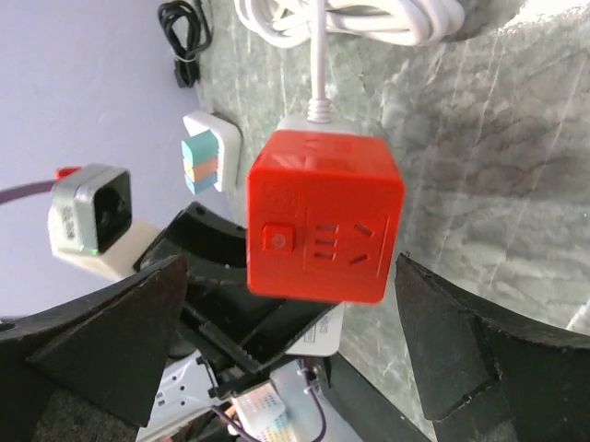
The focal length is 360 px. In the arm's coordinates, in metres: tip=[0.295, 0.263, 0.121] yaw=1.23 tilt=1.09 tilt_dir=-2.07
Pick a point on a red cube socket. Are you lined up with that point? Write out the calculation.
Red cube socket: pixel (324, 192)
Going straight down, the gripper lands at: (289, 264)
Gap right in the image ≈ -0.001 m
Gap up in the image ≈ 0.032 m
Image right, in the arm's axes = (cos(yaw), sin(yaw)) = (cos(1.23), sin(1.23)) = (0.334, 0.942)
Image up, in the arm's axes = (-sin(yaw), cos(yaw)) = (-0.942, 0.334)
Move = gap right × image right + gap up × image up = -0.001 × (0.334, 0.942) + 0.032 × (-0.942, 0.334) = (-0.030, 0.010) m
New position = tip + move = (0.295, 0.263) + (-0.030, 0.010) = (0.265, 0.273) m
Distance to move = √((-0.030)² + 0.010²) = 0.032 m
Lined up (within 0.02 m)? 0.032 ≥ 0.02, so no
